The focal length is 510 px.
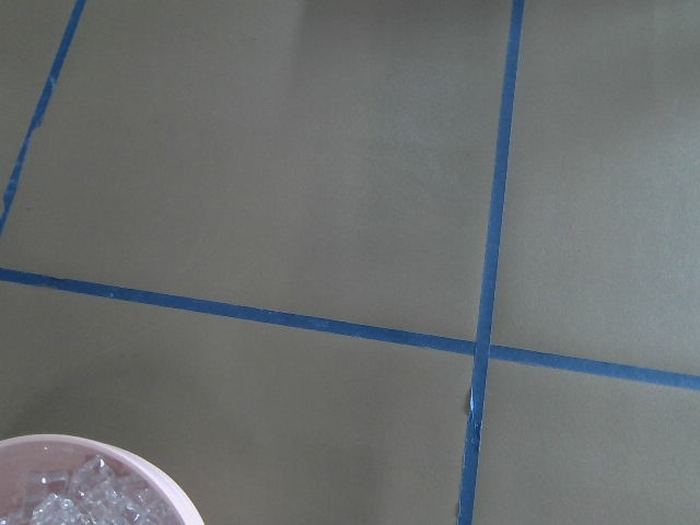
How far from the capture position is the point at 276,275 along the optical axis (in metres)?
0.394

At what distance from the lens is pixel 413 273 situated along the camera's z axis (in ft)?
1.274

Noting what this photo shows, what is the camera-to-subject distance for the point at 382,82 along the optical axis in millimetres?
432

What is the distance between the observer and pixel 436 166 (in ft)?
1.344

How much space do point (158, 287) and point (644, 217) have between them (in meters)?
0.382

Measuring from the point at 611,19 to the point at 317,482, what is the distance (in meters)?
0.449

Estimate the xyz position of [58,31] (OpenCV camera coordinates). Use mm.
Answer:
(-271, -213, 466)

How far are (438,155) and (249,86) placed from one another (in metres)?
0.173

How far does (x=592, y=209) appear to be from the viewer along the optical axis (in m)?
0.393

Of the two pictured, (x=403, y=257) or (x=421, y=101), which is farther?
(x=421, y=101)

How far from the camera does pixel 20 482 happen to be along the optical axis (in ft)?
1.059

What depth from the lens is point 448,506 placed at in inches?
13.60

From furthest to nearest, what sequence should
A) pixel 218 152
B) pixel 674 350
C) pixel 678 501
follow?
pixel 218 152 → pixel 674 350 → pixel 678 501

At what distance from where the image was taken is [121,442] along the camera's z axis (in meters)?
0.368

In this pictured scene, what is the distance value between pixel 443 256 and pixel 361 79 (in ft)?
0.559

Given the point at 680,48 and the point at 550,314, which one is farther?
the point at 680,48

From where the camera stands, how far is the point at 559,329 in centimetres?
37.2

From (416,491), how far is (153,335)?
224mm

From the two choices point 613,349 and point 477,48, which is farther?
point 477,48

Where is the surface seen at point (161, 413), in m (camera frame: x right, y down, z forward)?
(-0.140, 0.113, 0.372)

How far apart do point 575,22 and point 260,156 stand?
0.296 meters

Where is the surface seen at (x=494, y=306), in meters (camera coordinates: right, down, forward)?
(0.107, 0.034, 0.379)

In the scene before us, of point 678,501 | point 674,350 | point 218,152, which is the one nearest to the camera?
point 678,501
